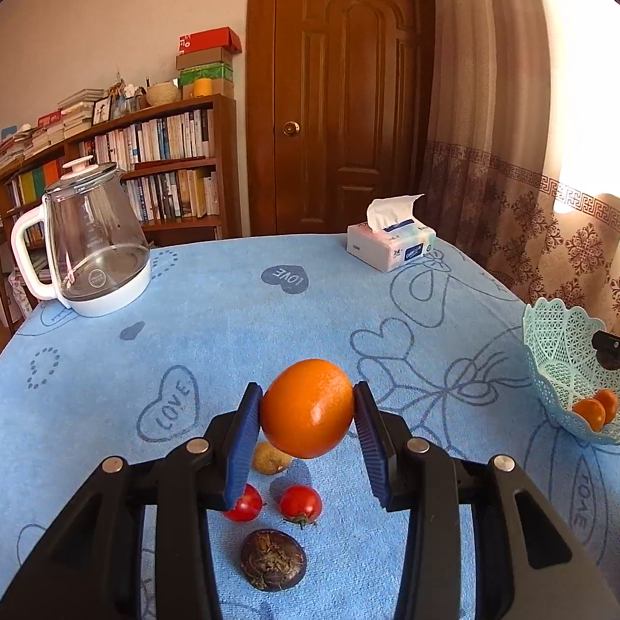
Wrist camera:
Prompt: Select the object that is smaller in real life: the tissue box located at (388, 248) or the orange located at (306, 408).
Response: orange

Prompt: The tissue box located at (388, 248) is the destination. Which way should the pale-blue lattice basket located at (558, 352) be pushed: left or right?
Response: left

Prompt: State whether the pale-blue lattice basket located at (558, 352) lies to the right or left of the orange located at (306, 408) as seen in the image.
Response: right

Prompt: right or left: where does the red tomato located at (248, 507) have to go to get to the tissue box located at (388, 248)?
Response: right

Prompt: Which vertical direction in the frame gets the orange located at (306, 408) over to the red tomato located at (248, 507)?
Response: down

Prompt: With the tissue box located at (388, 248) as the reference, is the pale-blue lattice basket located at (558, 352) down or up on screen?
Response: down

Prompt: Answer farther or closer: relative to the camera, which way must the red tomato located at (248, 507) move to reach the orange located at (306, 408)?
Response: closer

